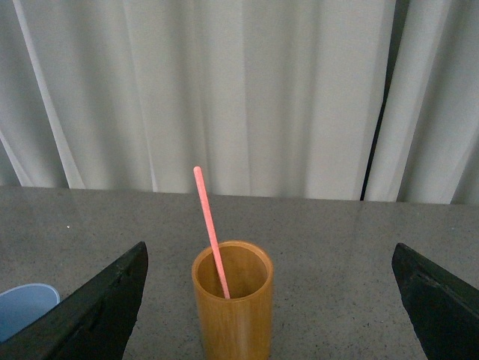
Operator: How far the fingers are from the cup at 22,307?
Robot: 0.320 m in a straight line.
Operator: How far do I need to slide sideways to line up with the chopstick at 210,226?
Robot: 0.039 m left.
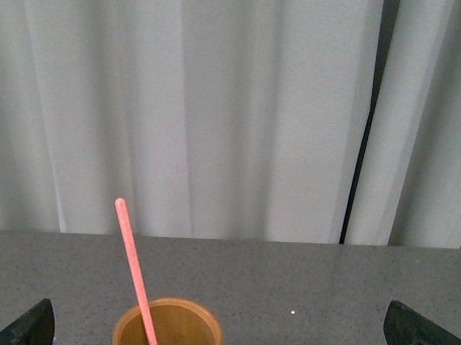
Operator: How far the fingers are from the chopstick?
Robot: 0.211 m in a straight line.
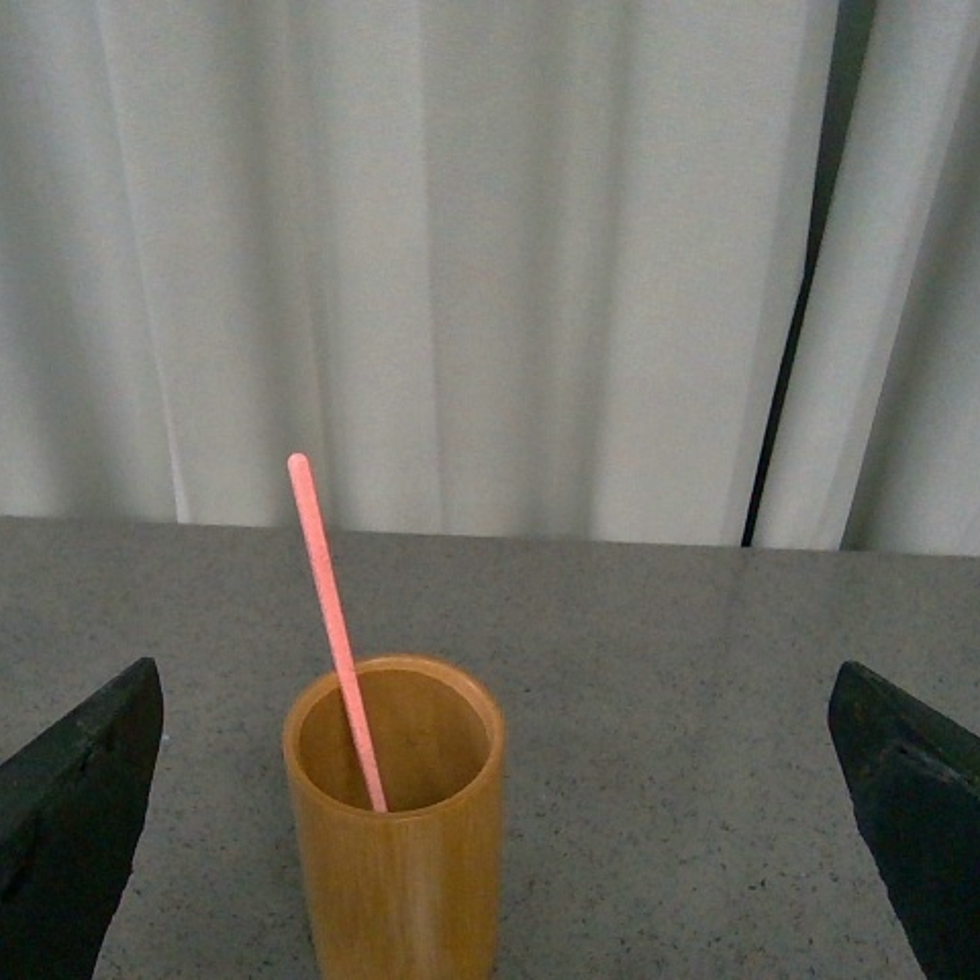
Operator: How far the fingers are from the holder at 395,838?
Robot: 0.181 m in a straight line.
